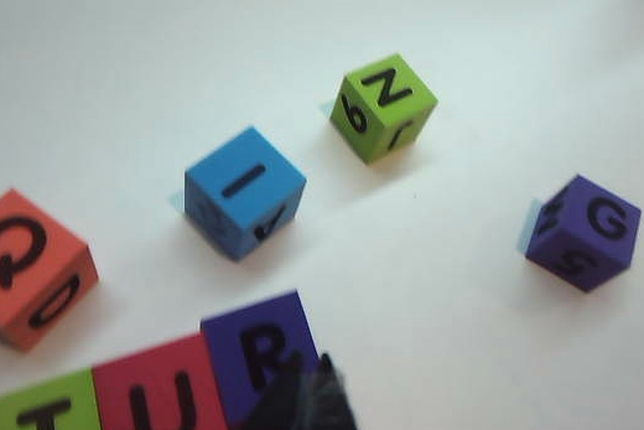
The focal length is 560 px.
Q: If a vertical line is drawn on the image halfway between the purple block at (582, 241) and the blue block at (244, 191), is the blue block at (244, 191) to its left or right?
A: Left
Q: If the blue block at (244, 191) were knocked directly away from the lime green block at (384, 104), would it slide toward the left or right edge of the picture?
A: Left
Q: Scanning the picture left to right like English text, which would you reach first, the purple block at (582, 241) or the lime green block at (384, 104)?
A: The lime green block
